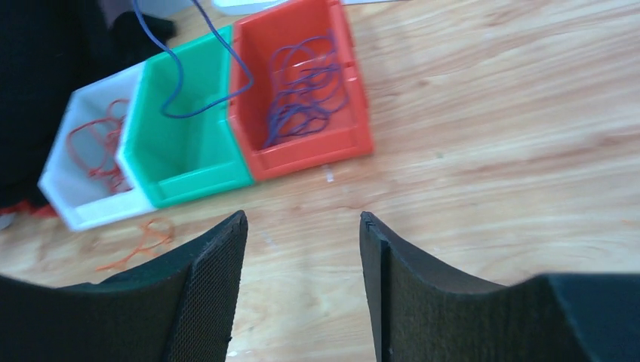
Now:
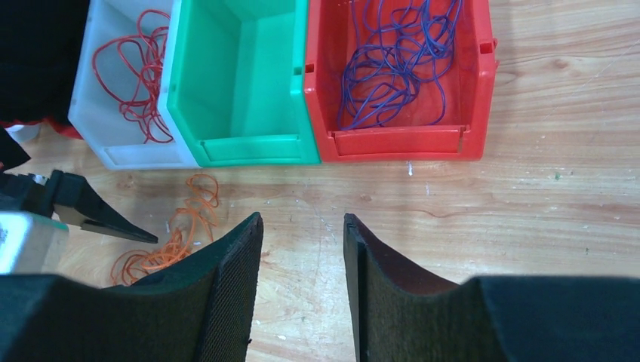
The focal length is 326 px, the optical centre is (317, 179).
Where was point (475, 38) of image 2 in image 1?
[341, 60]
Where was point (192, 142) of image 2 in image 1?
[146, 185]
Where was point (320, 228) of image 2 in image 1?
[261, 242]
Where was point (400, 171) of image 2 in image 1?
[322, 180]
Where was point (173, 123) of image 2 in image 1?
[130, 169]
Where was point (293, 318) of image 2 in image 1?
[242, 331]
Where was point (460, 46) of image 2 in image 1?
hidden
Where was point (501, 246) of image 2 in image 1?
[410, 219]
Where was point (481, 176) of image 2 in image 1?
[384, 169]
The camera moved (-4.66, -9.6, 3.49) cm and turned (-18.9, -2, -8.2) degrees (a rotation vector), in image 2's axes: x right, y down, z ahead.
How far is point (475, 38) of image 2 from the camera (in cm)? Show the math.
In image 1: (341, 60)
Lens distortion: small
With the camera's turn undone = (341, 60) rotated by (18.9, 2, 8.2) degrees = (388, -78)
Disparity in y = -78 - 38 = -116 px
Pixels from centre = -78 - 179 = -257 px
Depth = (focal length · move down - pixels from centre · move ahead) / disparity = (326 · (-9.6) - (-257) · 3.49) / (-116) = (-3129.6 - (-896.93)) / (-116) = -2232.67 / (-116) = 19.2 cm
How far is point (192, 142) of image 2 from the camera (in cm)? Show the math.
In image 1: (146, 185)
Lens distortion: small
With the camera's turn undone = (146, 185) rotated by (18.9, 2, 8.2) degrees = (159, 50)
Disparity in y = 50 - 142 = -92 px
Pixels from centre = 50 - 179 = -129 px
Depth = (focal length · move down - pixels from centre · move ahead) / disparity = (326 · (-9.6) - (-129) · 3.49) / (-92) = (-3129.6 - (-450.21)) / (-92) = -2679.39 / (-92) = 29.1 cm
